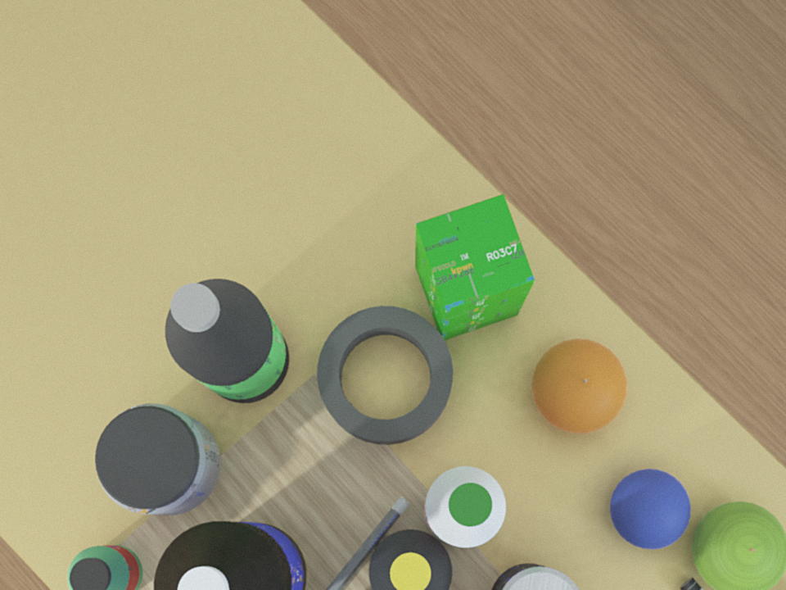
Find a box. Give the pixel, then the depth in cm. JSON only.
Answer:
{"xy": [472, 266], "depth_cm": 107.3}

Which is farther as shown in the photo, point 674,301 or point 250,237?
point 674,301

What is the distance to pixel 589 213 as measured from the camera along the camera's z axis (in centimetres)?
193.0

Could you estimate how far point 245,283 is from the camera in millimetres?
1256

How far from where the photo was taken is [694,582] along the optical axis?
119.9 centimetres

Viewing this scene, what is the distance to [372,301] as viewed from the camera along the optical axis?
49.30 inches

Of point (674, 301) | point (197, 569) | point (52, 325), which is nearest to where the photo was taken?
point (197, 569)

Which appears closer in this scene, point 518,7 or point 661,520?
point 661,520

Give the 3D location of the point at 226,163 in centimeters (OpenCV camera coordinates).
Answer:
(-14.6, -11.5, 127.3)

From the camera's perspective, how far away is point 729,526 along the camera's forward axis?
1154 millimetres

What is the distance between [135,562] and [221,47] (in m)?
0.454

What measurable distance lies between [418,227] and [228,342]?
169mm

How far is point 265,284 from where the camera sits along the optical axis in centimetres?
125.6

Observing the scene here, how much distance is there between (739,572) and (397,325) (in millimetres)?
336

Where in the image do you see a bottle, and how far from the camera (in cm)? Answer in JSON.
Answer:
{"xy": [464, 506], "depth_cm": 99.4}

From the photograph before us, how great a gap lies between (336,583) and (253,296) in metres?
0.283

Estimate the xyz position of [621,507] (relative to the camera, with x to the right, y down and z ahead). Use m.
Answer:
(0.184, 0.171, 1.170)

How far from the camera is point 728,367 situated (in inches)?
74.61

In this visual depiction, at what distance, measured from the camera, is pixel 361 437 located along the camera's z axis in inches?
46.67
